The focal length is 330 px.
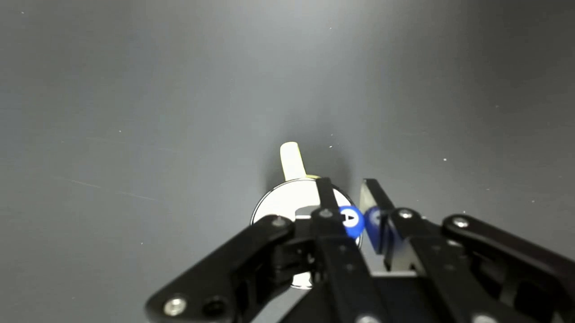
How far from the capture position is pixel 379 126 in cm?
35.2

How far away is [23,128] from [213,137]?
22.3cm

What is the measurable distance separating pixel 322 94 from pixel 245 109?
8.4cm

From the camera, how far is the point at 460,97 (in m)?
0.344

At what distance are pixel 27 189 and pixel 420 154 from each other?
0.449 metres

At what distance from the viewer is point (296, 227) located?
127 mm

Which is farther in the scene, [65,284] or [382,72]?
[65,284]

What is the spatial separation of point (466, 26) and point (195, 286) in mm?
367

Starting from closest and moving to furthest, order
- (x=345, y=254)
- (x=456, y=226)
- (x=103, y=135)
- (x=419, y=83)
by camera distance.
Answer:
(x=345, y=254), (x=456, y=226), (x=419, y=83), (x=103, y=135)

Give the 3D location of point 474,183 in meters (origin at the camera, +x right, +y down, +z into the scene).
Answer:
(0.197, 0.022, 0.350)

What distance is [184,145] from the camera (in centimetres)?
36.9

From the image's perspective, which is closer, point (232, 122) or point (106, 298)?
point (232, 122)

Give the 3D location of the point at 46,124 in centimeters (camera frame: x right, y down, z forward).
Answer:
(-27.8, -4.5, 37.8)

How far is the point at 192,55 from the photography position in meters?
0.360

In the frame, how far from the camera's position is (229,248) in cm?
10.5

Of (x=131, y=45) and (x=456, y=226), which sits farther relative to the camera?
(x=131, y=45)

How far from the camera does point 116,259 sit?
386mm

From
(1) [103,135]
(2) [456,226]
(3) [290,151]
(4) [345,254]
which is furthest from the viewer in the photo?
(1) [103,135]

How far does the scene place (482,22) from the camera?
1.104 ft

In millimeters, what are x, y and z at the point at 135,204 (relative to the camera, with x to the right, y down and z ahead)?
(-177, 48, 378)

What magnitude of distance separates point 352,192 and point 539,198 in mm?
195

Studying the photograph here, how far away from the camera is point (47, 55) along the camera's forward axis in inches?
14.59

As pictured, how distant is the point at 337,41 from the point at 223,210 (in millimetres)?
222
